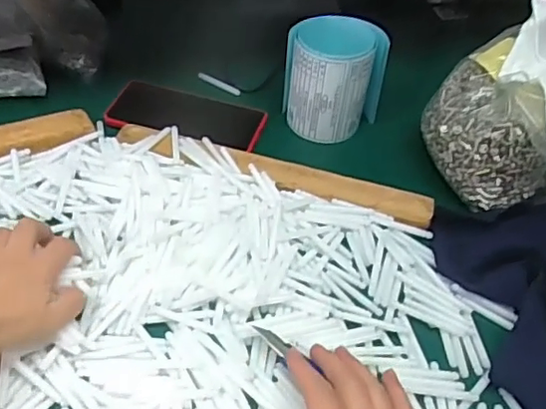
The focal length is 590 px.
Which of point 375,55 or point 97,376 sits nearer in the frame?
point 97,376

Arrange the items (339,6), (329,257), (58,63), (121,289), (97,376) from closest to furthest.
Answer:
(97,376)
(121,289)
(329,257)
(58,63)
(339,6)

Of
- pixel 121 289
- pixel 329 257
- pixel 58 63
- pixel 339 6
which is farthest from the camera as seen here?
pixel 339 6

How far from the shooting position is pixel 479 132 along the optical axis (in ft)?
1.759

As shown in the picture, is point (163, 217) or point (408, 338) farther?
point (163, 217)

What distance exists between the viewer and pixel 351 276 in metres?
0.508

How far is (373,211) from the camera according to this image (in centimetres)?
55.3

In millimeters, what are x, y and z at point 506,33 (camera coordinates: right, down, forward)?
(222, -163, 582)

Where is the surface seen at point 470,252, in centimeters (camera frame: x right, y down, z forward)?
(17.1, 4.2, 51.9)

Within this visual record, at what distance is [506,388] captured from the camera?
443 millimetres

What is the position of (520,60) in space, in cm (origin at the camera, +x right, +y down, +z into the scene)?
(22.3, -12.9, 55.0)

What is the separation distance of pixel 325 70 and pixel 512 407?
334 mm

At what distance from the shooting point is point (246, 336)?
45.3cm

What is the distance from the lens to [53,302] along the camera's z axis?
40.9cm

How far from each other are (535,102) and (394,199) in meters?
0.146

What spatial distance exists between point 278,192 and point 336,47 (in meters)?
0.155

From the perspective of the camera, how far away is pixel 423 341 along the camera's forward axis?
1.544 feet

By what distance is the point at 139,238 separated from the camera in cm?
50.0

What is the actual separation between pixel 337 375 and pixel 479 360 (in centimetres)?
13.1

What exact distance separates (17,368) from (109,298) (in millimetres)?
86

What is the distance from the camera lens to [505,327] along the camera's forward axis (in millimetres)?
465

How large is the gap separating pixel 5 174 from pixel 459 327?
16.80 inches

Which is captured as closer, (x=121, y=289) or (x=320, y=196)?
(x=121, y=289)
